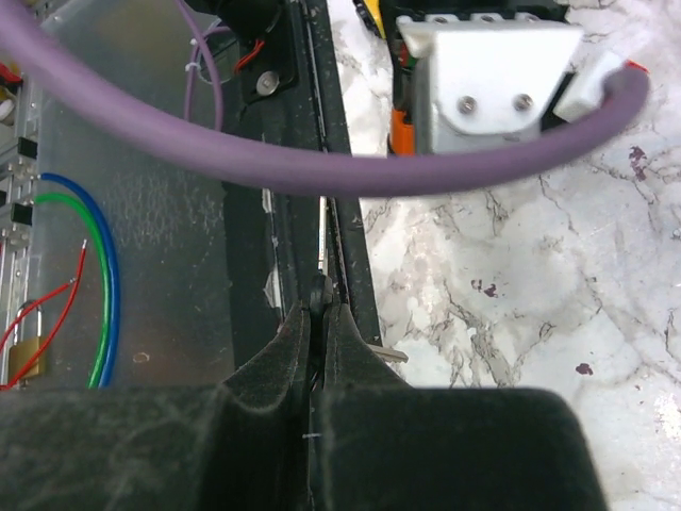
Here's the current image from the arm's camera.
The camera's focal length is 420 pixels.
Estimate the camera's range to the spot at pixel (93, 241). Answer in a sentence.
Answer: I'd say 547 millimeters.
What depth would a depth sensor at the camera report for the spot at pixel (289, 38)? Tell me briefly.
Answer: About 450 millimeters from the camera.
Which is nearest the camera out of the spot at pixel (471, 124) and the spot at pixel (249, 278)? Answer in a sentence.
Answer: The spot at pixel (471, 124) is nearer.
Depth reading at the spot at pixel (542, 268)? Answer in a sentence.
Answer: I'd say 298 millimeters.
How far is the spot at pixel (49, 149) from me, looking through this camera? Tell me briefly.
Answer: Looks like 652 millimeters.
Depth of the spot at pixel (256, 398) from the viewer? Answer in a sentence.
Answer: That's 72 millimeters.
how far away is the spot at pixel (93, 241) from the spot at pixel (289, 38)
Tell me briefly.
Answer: approx 361 millimeters
